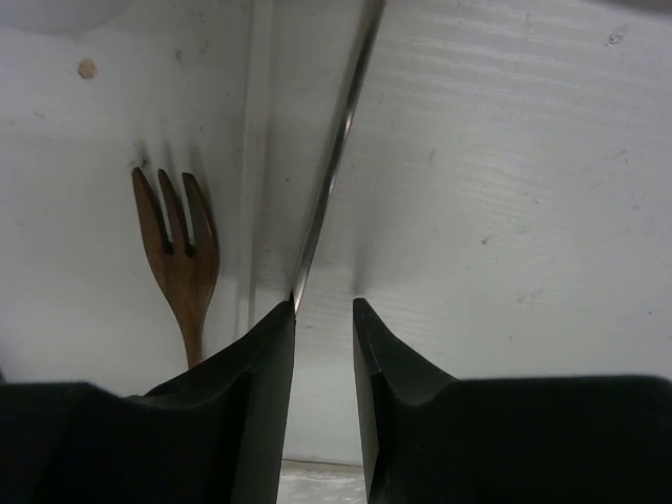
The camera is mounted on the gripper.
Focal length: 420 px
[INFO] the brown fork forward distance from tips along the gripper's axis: 6 mm.
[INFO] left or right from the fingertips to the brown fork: Left.
